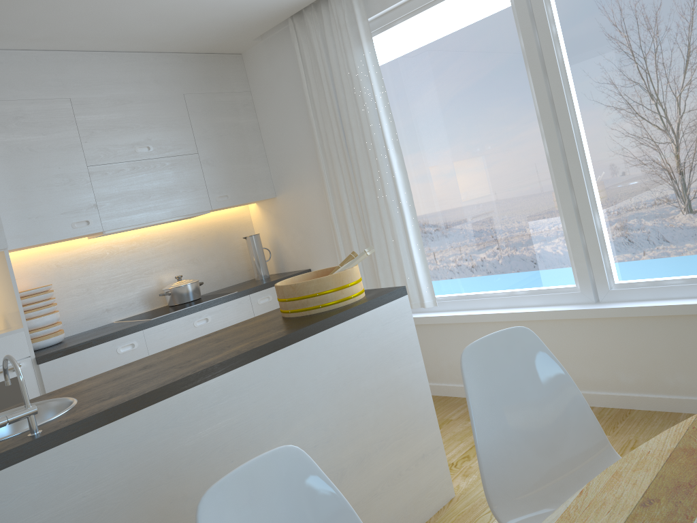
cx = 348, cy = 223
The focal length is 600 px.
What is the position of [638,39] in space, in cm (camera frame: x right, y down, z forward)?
(136, -87, 283)

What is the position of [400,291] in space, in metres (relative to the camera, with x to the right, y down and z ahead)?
(0.22, 0.29, 2.59)

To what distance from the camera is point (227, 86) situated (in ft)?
15.0

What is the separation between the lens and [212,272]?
15.4 ft

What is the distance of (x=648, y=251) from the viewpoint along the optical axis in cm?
297

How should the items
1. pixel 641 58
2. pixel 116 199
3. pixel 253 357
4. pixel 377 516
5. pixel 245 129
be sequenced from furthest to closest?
pixel 245 129, pixel 116 199, pixel 641 58, pixel 377 516, pixel 253 357

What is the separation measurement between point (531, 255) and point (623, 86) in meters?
1.03

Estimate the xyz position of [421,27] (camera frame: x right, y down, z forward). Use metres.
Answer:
(0.44, -1.18, 3.64)

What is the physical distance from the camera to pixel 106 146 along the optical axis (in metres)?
3.85

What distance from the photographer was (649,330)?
116 inches

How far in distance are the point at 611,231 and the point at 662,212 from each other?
264mm

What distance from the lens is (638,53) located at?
112 inches

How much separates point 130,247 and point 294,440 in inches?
103

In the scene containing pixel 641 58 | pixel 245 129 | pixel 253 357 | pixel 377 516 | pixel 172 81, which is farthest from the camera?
pixel 245 129

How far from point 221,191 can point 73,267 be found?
1.12 meters

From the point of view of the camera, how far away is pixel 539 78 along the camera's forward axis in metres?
3.16

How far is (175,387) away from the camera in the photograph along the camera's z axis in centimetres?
182

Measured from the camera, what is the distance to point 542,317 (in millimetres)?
3283

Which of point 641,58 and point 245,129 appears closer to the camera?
point 641,58

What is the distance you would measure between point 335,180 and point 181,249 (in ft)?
4.32

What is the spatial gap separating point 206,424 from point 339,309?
730mm

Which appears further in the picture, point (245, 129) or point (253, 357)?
point (245, 129)

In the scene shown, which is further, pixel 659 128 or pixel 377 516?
pixel 659 128
